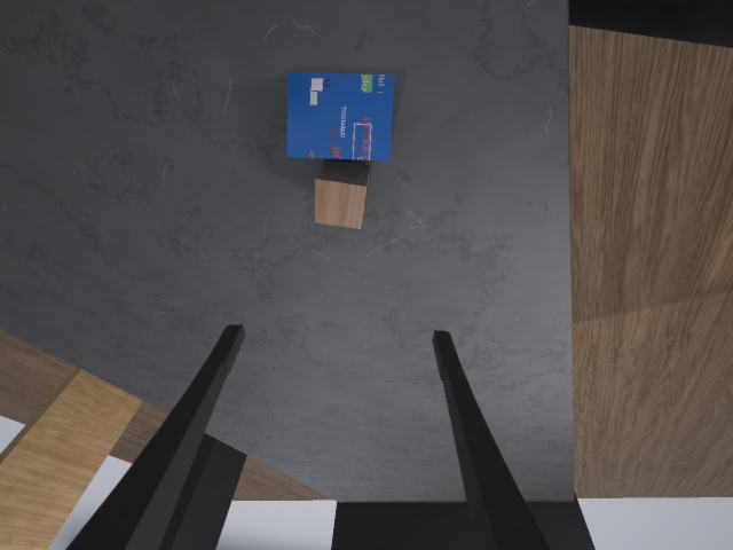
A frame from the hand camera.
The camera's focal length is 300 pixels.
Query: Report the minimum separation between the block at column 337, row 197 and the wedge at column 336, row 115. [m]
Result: 0.014
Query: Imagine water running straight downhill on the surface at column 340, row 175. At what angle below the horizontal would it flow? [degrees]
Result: 90
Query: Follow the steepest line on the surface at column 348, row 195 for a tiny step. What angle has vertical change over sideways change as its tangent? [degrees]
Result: 0
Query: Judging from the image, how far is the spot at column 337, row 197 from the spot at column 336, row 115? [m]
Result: 0.063
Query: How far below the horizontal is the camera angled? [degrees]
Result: 47
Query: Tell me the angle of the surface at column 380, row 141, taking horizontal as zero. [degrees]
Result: 34
